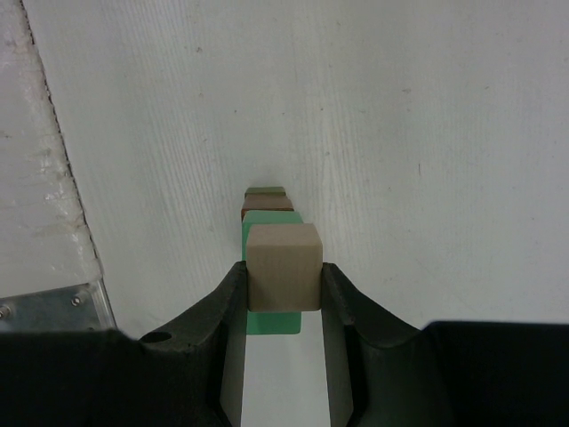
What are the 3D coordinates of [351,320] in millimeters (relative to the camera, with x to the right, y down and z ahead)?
(15, 25, 87)

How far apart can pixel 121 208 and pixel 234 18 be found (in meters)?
0.166

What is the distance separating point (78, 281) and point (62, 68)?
16.1cm

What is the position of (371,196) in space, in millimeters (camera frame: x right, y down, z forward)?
(65, -19, 286)

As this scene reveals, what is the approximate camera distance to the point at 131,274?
28.5 centimetres

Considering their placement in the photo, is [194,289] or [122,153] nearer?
[122,153]

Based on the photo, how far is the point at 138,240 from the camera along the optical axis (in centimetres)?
27.9

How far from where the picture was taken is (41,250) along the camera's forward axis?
268 mm

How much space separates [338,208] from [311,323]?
0.104m

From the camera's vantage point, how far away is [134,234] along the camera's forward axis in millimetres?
278

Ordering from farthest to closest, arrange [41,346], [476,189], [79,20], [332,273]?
[476,189], [79,20], [332,273], [41,346]

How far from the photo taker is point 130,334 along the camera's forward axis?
0.970 ft

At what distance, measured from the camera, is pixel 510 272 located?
12.14 inches

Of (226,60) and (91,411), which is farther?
(226,60)

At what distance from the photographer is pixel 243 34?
0.828ft

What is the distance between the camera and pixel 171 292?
0.291 m

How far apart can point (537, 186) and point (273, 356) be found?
10.63 inches
